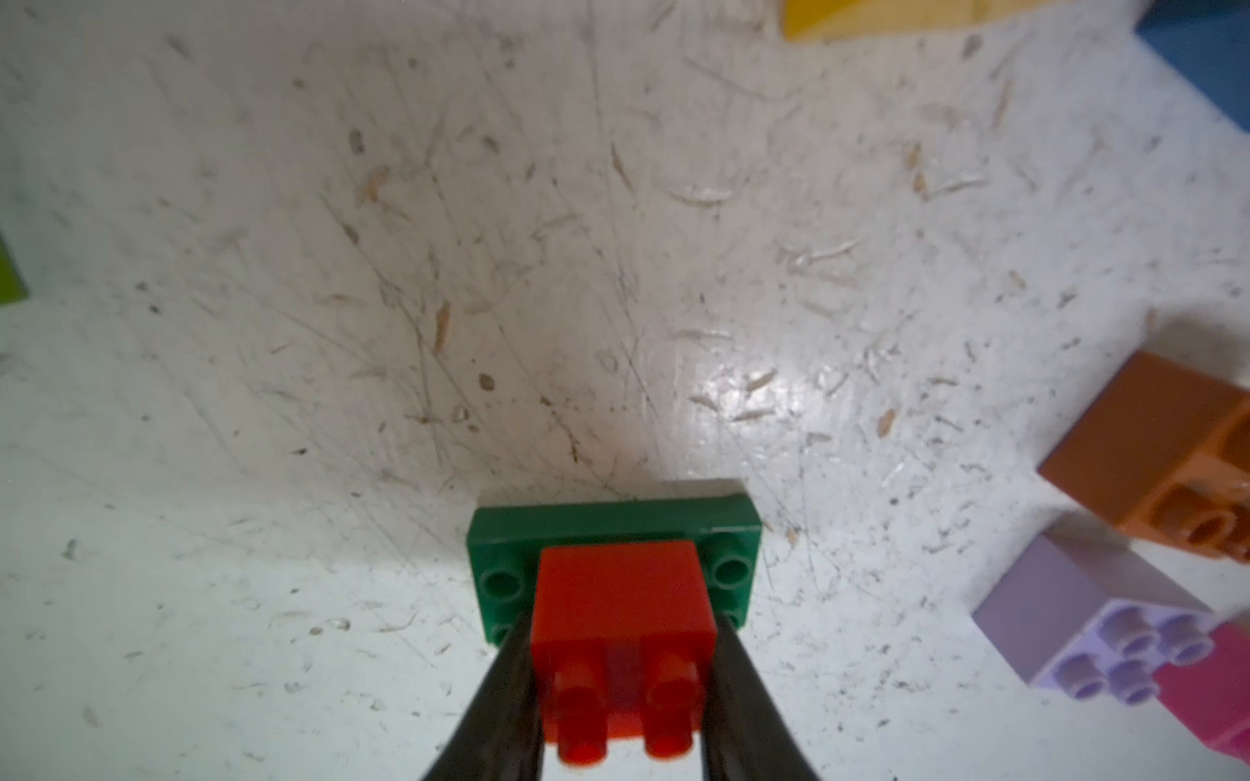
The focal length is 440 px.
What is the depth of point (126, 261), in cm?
7.1
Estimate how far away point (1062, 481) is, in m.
0.10
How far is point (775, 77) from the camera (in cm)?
6.7
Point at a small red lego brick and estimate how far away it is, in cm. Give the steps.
Pixel: (622, 636)
Edges: (533, 658), (714, 649)
Size in the image = sqrt((714 - 533)**2 + (658 - 649)**2) = 181 px
Real size ~ 3.1 cm
Depth = focal length * real size / size in the image = 440 * 3.1 / 181 = 7.5 cm
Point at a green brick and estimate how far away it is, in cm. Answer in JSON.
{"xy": [510, 532], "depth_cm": 9.0}
